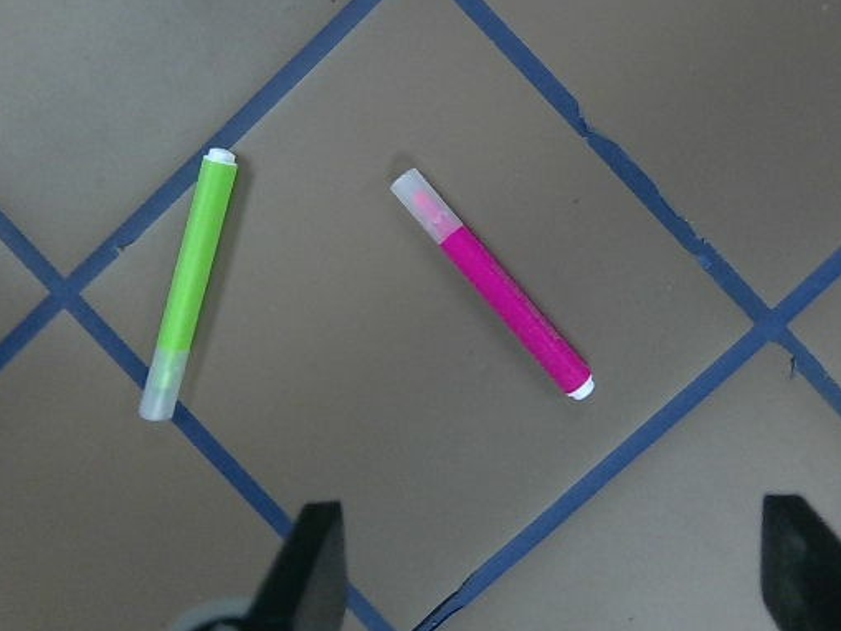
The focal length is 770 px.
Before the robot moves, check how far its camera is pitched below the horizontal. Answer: about 78°
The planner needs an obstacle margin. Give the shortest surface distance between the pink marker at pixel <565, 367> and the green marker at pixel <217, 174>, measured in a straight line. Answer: about 7 centimeters
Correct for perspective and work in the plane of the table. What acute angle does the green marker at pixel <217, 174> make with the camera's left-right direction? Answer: about 74°
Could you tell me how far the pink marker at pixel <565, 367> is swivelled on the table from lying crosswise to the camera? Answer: about 49°
